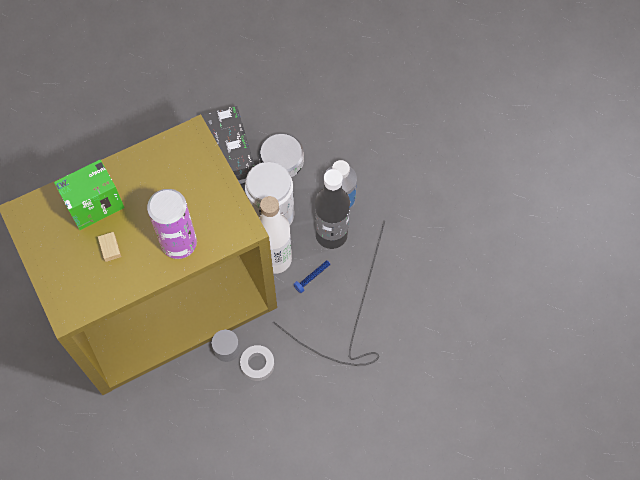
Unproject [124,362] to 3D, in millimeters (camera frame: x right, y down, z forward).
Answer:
(-339, 212, 1708)

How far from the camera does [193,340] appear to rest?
1.723m

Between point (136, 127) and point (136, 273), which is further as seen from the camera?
point (136, 127)

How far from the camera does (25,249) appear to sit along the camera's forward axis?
1.460 metres

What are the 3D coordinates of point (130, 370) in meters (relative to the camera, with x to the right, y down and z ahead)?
(-0.327, 0.225, 1.702)

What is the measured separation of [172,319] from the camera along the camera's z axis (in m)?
1.739

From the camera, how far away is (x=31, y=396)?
1.702 m

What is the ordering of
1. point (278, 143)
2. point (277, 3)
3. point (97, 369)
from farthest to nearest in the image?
point (277, 3) > point (278, 143) > point (97, 369)

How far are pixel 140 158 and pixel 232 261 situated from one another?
331mm

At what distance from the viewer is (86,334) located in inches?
68.01

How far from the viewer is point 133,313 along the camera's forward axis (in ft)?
5.718

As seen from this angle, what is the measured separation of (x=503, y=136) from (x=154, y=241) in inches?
30.37

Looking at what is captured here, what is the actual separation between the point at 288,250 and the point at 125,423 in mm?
408

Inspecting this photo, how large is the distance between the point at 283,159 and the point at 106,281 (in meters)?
0.518

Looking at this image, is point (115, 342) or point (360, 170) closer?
point (115, 342)

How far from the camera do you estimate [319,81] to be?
6.409 feet

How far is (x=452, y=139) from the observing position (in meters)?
1.902
